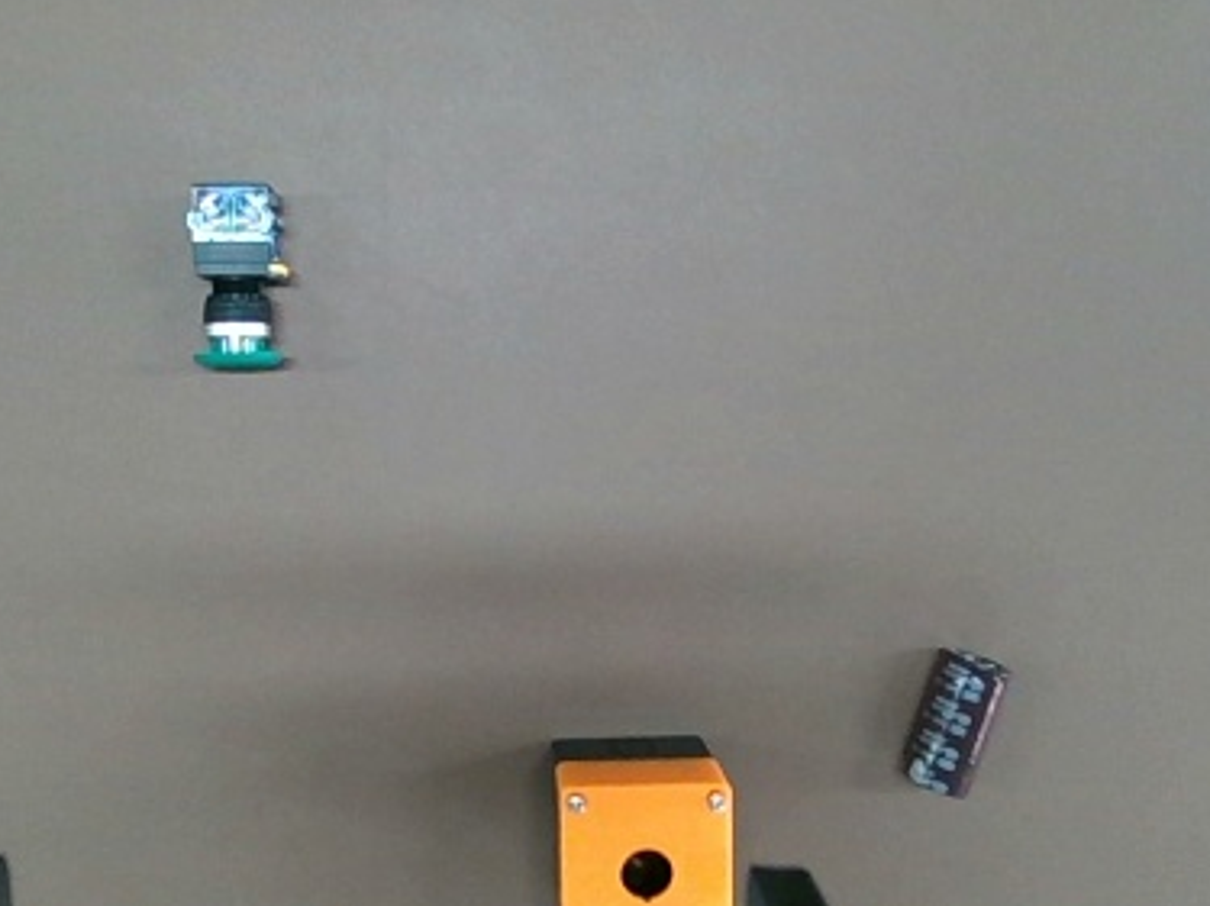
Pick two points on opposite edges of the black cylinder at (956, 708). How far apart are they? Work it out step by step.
Physical size ≈ 6.5 cm
Edge pixels: (927, 792), (976, 655)
Size in pixels = √((976 − 927)² + (792 − 655)²) = 145 px
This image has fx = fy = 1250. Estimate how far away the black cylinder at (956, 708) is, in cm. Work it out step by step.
Depth = focal length × physical size ÷ size in pixels = 1250 × 6.5 ÷ 145 = 56.0 cm
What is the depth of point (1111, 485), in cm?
56.7
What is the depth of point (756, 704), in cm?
57.8
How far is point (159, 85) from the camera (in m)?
0.551
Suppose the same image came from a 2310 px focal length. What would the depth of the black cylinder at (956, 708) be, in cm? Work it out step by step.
Depth = focal length × physical size ÷ size in pixels = 2310 × 6.5 ÷ 145 = 103.6 cm
